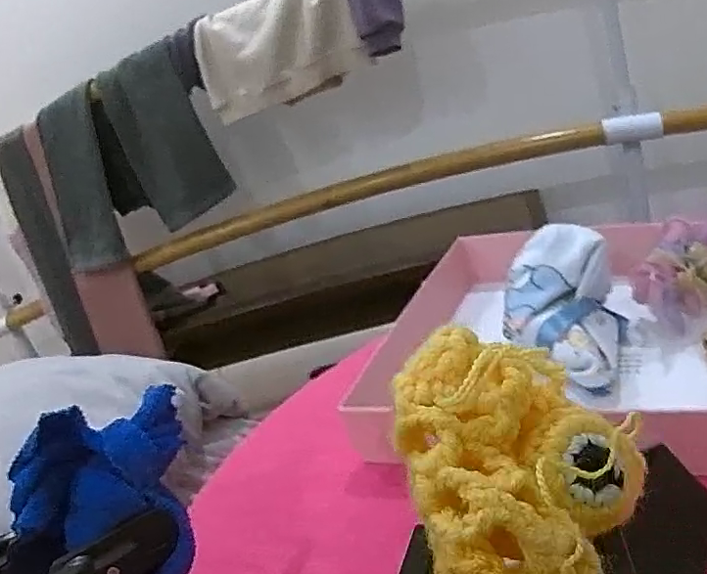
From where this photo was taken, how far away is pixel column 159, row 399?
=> 211 mm.
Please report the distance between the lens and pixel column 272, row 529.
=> 360 mm.
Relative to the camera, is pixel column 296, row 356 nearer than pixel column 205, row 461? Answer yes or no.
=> No.
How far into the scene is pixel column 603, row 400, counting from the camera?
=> 357 mm.
